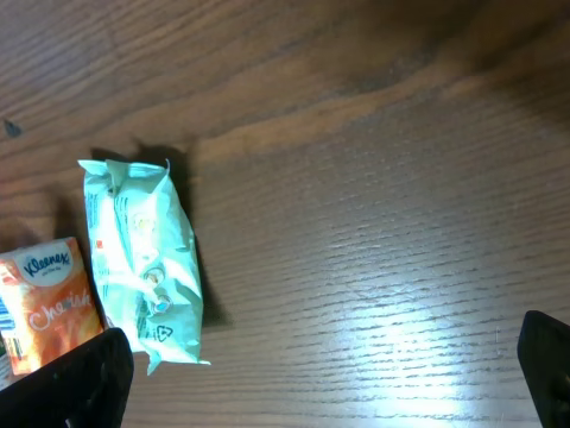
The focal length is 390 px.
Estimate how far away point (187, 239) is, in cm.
22.8
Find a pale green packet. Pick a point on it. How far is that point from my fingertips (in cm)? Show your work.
Where the fingertips would meet: at (313, 354), depth: about 9.5 cm
Pale green packet: at (140, 227), depth: about 21.2 cm
Forward = object depth - fingertip depth = 21.2 - 9.5 = 11.7 cm
Right of the fingertips: about -9.6 cm
Down from the fingertips: about -2.6 cm
Straight-line distance = sqrt(forward^2 + right^2 + down^2) = sqrt(11.7^2 + (-9.6)^2 + (-2.6)^2) = 15.4 cm
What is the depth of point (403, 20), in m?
0.174
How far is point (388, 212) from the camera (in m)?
0.192
